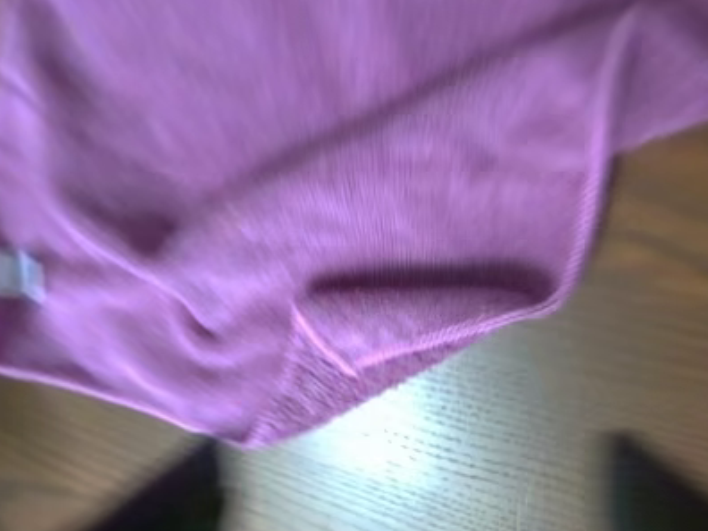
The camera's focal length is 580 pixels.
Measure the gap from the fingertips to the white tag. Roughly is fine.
28 cm.

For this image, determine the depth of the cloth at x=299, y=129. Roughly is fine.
23 cm.

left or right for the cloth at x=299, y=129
Left.

